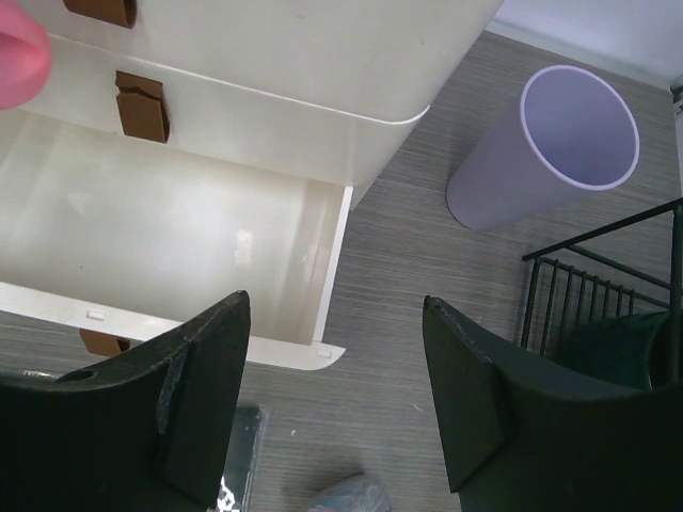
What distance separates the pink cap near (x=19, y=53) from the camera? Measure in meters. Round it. 0.13 meters
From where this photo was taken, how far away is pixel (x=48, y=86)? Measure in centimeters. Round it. 21 centimeters
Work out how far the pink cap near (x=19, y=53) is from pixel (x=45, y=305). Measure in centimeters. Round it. 13 centimeters
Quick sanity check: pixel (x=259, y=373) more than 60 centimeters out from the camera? no
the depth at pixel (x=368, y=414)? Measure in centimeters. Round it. 31 centimeters
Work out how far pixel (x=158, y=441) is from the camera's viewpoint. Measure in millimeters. 77 millimeters
